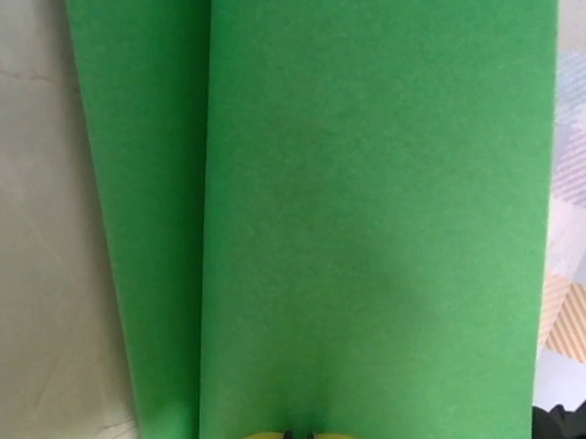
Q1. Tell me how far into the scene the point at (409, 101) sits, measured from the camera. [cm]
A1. 7.2 cm

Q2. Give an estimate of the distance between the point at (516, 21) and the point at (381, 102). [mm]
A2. 19 mm

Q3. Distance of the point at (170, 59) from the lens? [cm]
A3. 7.4 cm

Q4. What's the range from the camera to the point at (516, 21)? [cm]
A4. 6.9 cm

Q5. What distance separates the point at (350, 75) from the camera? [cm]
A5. 7.2 cm

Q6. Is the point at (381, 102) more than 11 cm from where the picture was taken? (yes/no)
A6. no

